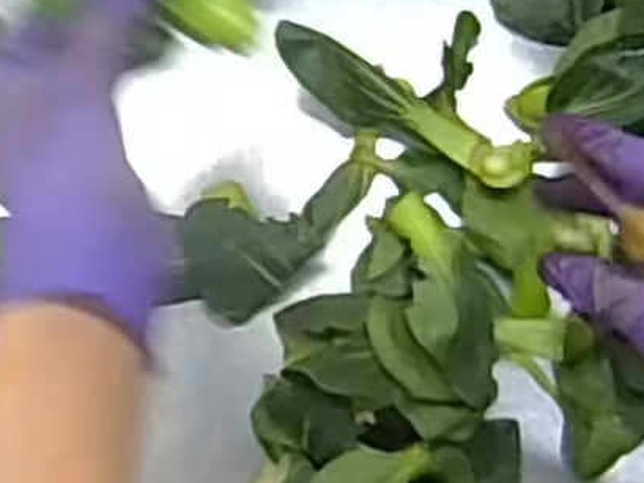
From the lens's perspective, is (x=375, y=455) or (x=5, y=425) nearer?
(x=5, y=425)

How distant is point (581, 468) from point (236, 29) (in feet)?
0.917

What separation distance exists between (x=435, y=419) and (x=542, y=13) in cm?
22.1

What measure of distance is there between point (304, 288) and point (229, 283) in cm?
4.3

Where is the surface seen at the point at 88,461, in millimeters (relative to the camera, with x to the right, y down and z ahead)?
(-76, 72, 402)

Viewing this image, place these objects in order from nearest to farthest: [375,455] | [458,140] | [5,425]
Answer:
[5,425] → [375,455] → [458,140]

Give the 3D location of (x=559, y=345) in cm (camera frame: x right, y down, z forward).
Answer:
(11.8, 5.1, 59.2)

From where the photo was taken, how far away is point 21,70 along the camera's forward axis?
0.432 m

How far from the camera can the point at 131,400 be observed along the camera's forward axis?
415 millimetres

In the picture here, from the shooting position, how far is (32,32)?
1.419 feet

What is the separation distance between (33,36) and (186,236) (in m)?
0.177

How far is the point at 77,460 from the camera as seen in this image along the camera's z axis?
0.400 meters

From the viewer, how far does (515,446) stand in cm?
58.9

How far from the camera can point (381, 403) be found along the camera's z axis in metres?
0.563

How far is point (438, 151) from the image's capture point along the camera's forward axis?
1.964 feet

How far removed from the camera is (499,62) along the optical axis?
2.045 ft

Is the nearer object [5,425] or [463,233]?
[5,425]

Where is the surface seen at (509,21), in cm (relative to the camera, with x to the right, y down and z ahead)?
(9.9, -11.6, 62.1)

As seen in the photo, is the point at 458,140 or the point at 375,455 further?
the point at 458,140

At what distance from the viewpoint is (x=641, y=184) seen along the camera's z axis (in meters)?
0.435

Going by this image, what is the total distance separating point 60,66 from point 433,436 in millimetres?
252

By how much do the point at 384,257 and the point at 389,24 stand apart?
0.130 metres

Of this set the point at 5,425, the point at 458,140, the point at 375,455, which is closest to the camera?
the point at 5,425
